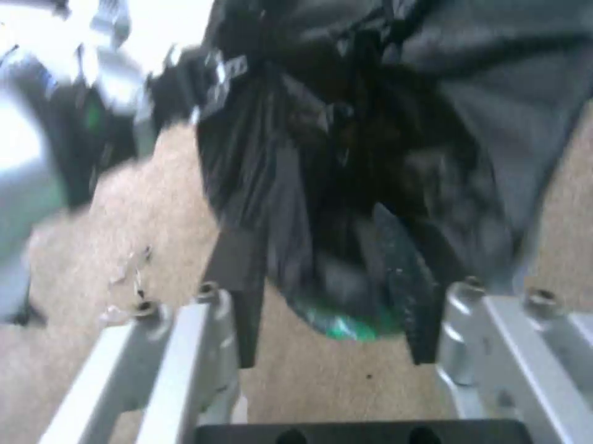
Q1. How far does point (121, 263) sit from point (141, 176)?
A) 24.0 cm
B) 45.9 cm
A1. A

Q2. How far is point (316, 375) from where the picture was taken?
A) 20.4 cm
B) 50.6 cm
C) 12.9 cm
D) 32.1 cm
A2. B

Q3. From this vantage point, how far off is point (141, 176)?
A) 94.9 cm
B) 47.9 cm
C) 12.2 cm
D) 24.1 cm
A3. A

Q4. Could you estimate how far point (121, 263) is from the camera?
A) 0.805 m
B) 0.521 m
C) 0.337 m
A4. A

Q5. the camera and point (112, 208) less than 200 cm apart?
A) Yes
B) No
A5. A

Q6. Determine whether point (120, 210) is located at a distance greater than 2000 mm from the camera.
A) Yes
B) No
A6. B

